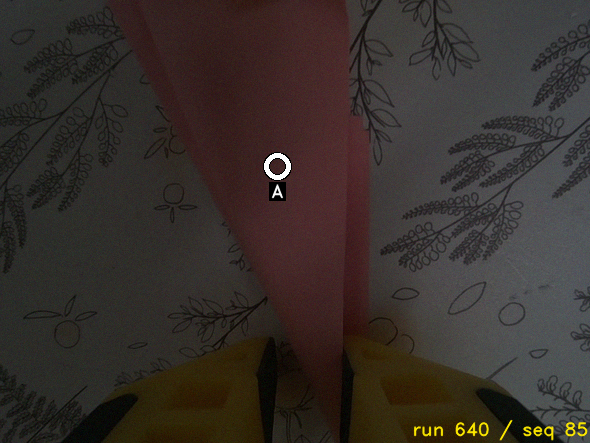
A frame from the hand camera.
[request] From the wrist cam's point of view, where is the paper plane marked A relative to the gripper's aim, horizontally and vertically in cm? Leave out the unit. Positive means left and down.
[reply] 0.7, -4.7
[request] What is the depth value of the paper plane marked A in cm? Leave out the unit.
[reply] 8.5
